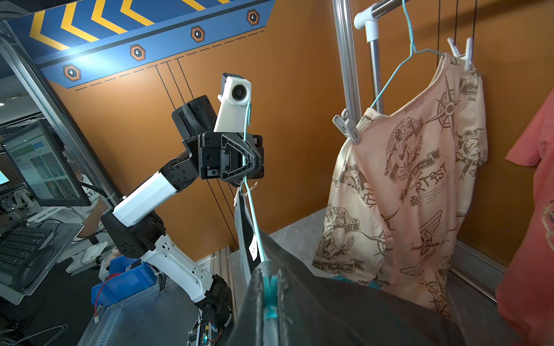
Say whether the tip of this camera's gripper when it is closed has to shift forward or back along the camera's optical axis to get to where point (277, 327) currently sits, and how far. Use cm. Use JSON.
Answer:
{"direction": "back", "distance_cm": 3.1}

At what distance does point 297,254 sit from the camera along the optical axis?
0.76 metres

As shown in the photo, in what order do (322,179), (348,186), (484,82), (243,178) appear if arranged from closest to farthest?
(243,178)
(348,186)
(484,82)
(322,179)

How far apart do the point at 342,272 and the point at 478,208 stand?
0.48 meters

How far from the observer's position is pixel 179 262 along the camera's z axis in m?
0.51

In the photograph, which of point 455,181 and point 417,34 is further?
point 417,34

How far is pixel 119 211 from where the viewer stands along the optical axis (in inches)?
16.35

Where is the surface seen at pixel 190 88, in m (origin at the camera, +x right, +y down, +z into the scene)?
(-0.286, -0.267, 0.689)

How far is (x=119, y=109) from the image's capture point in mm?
654

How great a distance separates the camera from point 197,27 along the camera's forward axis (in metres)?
0.64

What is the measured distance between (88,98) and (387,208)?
2.950 feet

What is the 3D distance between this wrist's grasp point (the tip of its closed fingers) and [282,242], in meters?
0.78

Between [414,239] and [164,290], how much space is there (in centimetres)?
90.7

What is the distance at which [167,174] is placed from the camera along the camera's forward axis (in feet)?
1.22

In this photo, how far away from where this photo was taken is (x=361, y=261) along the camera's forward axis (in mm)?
377

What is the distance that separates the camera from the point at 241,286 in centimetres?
71.3

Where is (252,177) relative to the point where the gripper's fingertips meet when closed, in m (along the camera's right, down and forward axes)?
(-0.028, -0.039, 0.185)

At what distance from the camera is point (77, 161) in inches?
25.21

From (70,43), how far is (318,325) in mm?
896

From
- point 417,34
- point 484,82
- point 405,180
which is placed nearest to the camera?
point 405,180

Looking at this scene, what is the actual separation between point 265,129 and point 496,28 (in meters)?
0.65

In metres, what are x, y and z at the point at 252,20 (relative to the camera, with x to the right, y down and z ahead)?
(-0.063, -0.484, 0.677)

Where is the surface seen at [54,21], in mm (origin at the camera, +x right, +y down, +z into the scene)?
(-617, -393, 552)

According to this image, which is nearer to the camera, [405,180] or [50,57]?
[405,180]

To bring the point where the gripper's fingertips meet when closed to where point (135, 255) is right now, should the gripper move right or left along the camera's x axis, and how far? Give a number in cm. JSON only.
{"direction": "left", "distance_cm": 31.0}

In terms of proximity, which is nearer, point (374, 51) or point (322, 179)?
point (374, 51)

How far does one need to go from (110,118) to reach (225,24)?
0.49 meters
